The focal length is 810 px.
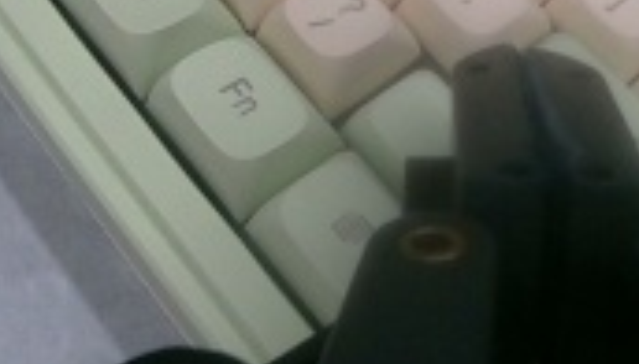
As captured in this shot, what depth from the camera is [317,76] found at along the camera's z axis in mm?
112

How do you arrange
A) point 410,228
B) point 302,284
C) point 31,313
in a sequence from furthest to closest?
point 31,313
point 302,284
point 410,228

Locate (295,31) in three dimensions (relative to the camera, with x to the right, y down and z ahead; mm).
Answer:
(-3, -21, 113)

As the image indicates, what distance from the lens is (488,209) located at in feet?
0.252

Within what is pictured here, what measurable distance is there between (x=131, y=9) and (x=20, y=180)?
3.7 cm

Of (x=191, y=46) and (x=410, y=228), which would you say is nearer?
(x=410, y=228)

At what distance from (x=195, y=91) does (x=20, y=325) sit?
45 mm

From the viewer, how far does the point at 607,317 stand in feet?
0.248

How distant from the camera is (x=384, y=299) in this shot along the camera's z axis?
6.7 cm

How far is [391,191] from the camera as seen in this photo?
10.4cm

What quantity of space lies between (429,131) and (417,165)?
0.013 m

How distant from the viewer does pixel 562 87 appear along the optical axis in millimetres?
88

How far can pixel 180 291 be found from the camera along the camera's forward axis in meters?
0.109

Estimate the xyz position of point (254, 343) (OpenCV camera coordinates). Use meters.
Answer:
(-0.007, 0.020, 0.105)

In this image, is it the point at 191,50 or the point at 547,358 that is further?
the point at 191,50

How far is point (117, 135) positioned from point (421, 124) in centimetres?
4.2

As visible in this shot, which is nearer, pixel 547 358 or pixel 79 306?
pixel 547 358

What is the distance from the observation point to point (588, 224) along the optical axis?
7.3cm

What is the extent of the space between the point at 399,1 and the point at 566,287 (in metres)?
0.059

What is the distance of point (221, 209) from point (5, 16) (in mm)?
44

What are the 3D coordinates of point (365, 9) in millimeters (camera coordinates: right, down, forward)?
(7, -25, 115)

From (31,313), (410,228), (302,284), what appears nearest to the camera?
(410,228)

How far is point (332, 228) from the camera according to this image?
102 mm
